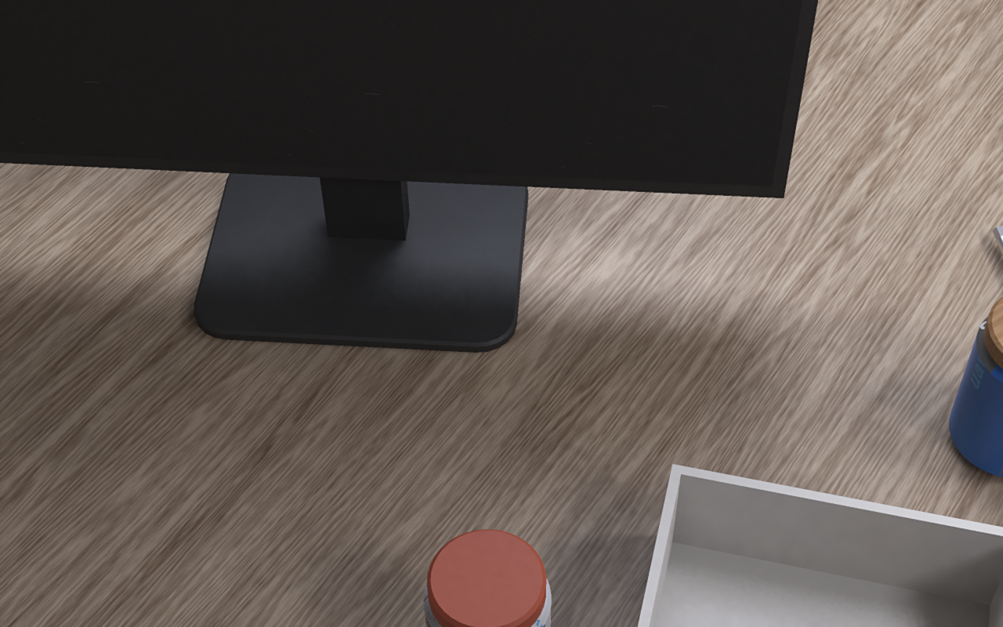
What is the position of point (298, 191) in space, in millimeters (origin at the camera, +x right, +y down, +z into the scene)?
(-146, -88, 1159)

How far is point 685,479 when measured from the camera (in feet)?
3.022

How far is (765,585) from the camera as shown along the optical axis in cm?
95.3

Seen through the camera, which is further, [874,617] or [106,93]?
[106,93]

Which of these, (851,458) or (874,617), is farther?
(851,458)

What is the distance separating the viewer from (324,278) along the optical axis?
3.625 feet

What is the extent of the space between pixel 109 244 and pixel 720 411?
446mm

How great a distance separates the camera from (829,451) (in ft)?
3.341

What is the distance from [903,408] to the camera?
1.040 meters

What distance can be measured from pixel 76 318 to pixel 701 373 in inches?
16.73

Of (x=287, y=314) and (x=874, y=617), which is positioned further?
(x=287, y=314)

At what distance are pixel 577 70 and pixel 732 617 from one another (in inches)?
13.40

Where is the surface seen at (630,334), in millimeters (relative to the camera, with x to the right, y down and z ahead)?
(87, 14, 1083)

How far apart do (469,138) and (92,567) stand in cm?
35.4

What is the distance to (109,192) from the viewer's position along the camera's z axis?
3.856ft

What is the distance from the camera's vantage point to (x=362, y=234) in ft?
3.693

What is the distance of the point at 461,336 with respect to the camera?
1070mm
